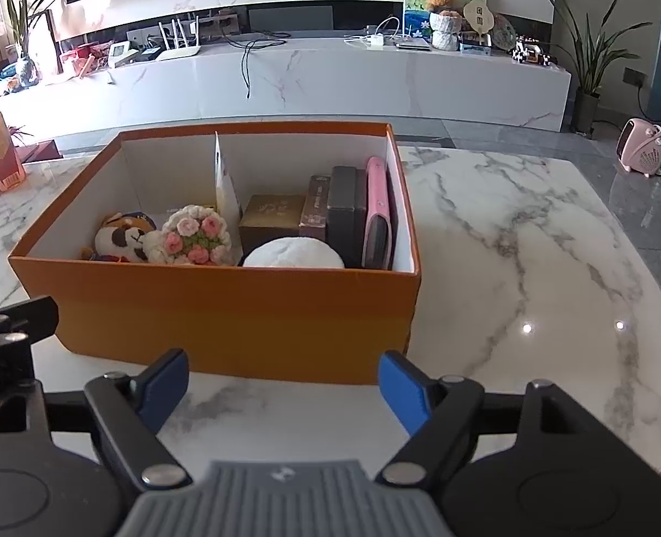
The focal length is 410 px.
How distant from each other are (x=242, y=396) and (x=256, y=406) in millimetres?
14

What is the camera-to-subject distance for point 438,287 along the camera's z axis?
385mm

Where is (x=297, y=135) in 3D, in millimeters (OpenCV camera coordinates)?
(-31, -133, 394)

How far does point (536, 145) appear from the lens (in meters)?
1.558

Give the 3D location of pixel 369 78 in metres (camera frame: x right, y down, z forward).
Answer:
(0.181, -0.796, 1.597)

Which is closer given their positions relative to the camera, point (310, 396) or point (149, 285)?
point (149, 285)

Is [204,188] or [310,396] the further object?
[204,188]

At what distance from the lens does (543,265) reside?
0.407m

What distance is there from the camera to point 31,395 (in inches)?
2.65

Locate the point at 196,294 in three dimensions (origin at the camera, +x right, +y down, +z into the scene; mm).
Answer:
(-83, 17, 246)

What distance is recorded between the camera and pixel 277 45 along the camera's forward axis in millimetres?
1586

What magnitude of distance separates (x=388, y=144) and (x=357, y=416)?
25.3 cm

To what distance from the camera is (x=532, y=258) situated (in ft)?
1.359

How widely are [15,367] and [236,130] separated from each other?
341 mm

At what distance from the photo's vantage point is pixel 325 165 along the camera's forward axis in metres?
0.416

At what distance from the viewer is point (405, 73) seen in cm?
157.3

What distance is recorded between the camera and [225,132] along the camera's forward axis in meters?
0.394

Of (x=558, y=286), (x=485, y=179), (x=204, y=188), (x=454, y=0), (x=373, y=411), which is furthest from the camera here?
(x=454, y=0)

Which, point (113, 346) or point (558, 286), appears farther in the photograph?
point (558, 286)

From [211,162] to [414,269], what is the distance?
0.280 m

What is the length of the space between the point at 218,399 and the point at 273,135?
0.844 ft

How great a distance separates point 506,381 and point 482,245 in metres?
0.173

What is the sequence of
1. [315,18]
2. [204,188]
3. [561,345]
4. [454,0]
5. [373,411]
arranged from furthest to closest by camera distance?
[315,18], [454,0], [204,188], [561,345], [373,411]
